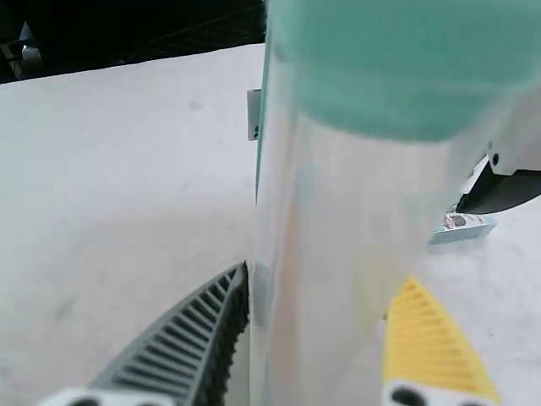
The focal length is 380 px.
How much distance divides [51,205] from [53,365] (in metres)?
0.13

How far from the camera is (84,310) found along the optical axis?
244 millimetres

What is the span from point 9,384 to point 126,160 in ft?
0.62

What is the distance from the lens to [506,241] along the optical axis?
288 mm

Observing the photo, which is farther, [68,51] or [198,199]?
[68,51]

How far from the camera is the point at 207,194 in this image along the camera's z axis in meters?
0.31

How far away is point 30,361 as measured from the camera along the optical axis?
222 mm

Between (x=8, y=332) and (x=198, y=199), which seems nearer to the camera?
(x=8, y=332)

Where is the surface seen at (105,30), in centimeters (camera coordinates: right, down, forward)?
(-26.4, -27.6, 61.2)

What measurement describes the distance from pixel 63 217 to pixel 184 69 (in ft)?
0.75

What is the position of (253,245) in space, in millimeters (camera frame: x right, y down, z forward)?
(-13, 31, 278)

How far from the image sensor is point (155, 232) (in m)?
0.29

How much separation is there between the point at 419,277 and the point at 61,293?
24.1 cm

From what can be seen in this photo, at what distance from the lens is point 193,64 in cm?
44.8

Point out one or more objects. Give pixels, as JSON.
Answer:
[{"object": "teal zip band", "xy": [397, 72]}]

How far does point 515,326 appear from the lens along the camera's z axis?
0.797ft

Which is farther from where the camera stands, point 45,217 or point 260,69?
point 260,69

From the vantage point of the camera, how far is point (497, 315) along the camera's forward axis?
0.812 feet
